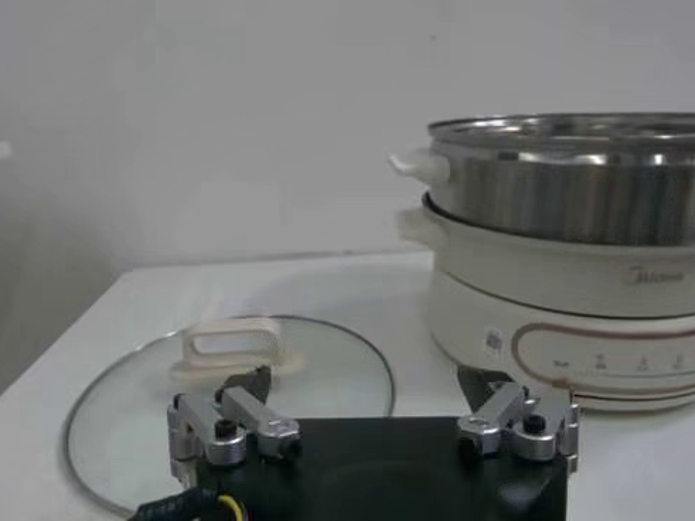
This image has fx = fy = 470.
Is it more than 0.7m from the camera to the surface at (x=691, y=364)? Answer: No.
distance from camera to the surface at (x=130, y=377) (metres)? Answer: 0.449m.
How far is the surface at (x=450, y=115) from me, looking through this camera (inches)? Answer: 28.1in.
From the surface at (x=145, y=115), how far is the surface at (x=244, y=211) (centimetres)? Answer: 20.0cm.
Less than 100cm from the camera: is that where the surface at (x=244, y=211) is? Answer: Yes.
